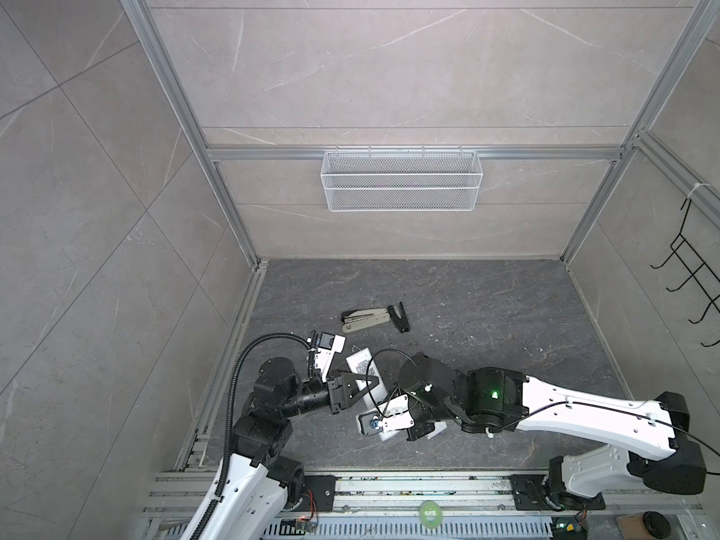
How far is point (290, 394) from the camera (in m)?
0.571
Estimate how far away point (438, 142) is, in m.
0.927
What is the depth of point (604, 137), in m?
0.920
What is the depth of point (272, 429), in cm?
53.9
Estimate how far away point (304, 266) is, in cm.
121.3
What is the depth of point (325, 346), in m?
0.625
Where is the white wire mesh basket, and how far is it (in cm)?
(446, 184), 89.9 cm
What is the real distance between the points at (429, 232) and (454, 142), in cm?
33.0
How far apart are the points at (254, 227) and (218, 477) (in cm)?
86.7
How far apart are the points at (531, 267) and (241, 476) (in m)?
1.091
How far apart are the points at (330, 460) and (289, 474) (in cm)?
16.5
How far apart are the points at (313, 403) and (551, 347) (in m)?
0.742
